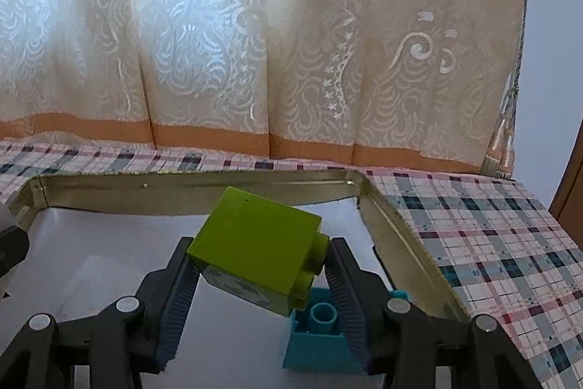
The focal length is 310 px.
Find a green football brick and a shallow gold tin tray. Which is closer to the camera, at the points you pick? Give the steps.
Green football brick: at (258, 248), depth ≈ 10.0 cm
Shallow gold tin tray: at (135, 193), depth ≈ 23.9 cm
Depths: 10.0 < 23.9
Closer: green football brick
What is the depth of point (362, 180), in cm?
25.0
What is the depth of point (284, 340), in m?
0.163
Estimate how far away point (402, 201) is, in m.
0.310
